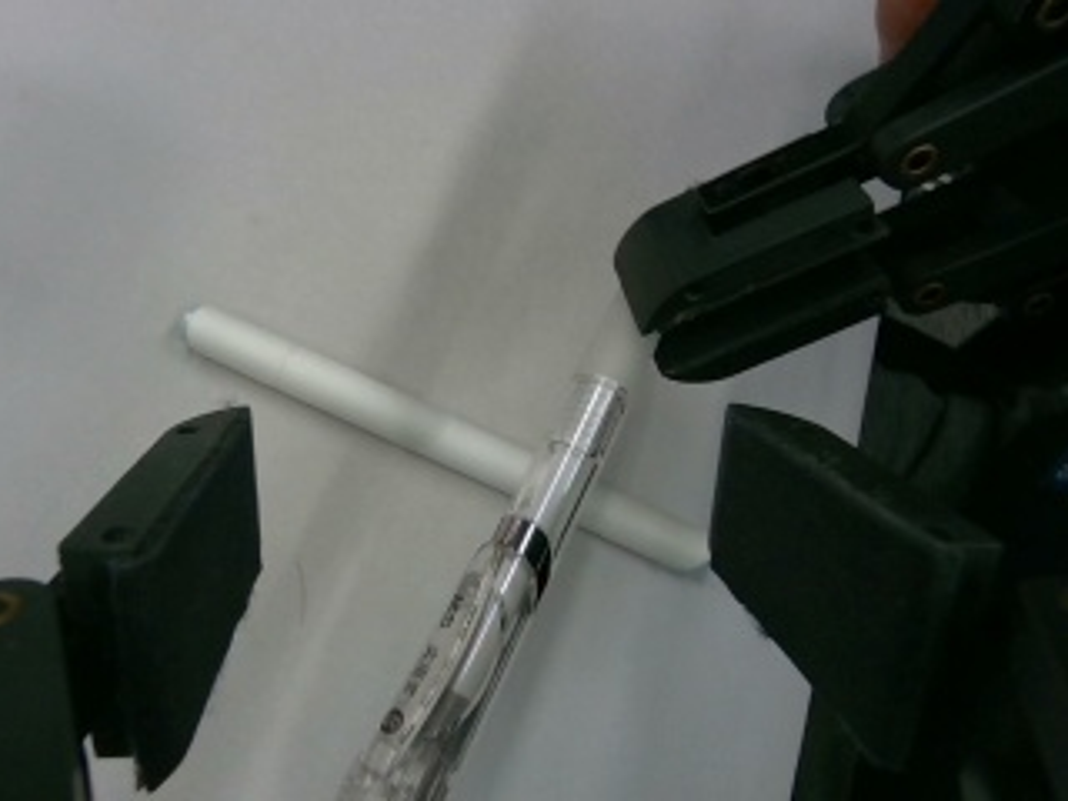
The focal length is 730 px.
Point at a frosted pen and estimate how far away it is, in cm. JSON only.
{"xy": [408, 759], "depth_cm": 11.1}
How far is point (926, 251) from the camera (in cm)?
12.5
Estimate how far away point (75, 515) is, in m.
0.17
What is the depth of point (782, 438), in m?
0.09
